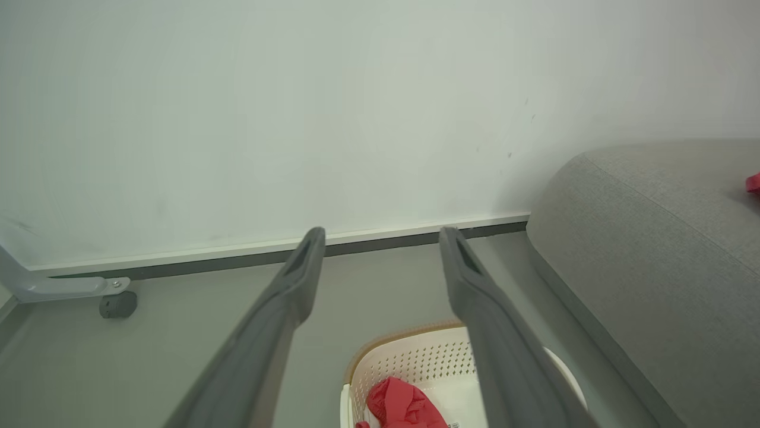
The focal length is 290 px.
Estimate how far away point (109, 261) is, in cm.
58.5
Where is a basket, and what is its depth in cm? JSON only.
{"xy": [423, 355], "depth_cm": 46.5}
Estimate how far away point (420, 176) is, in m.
0.64
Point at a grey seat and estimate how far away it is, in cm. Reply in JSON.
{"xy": [645, 222], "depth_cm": 42.7}
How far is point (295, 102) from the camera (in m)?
0.49
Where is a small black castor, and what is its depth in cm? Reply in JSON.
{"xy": [120, 304], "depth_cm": 53.0}
